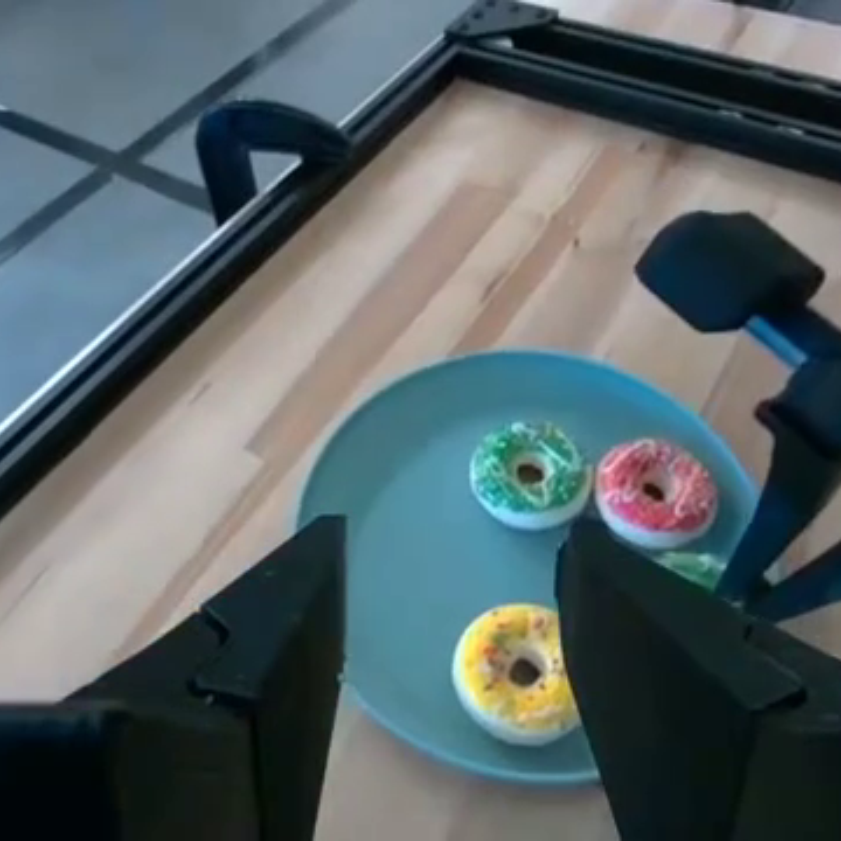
Query: The tiny green donut at pixel 526,468 on the left side of the tool? Reply YES or NO.
Result: NO
Query: The tiny yellow-iced donut at pixel 512,685 on the left side of the tool? Reply YES or NO.
Result: NO
Query: The pink donut at pixel 657,489 on the left side of the tool? Reply YES or NO.
Result: NO
